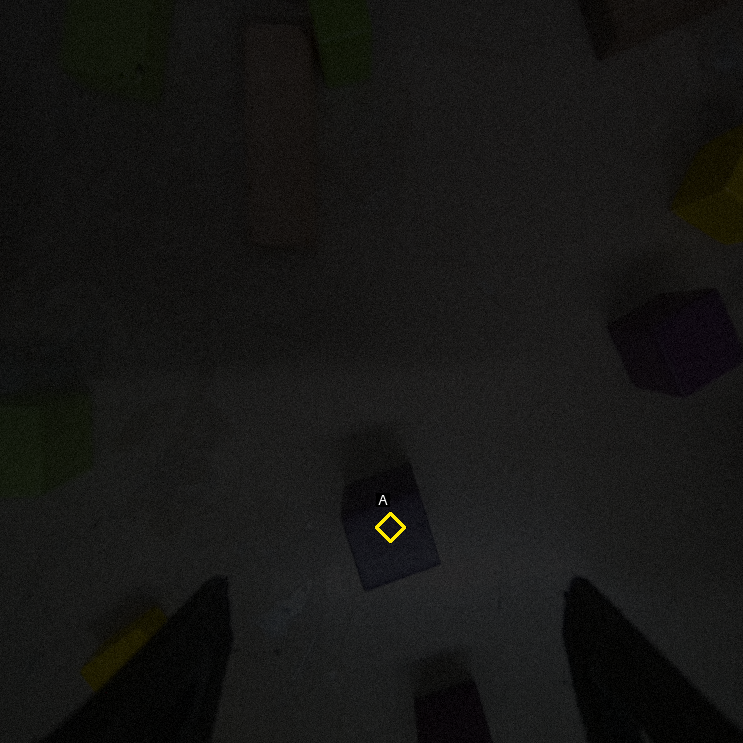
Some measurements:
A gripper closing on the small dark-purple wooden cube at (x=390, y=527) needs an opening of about 0.030 metres.
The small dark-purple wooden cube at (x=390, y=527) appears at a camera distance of 0.152 metres.
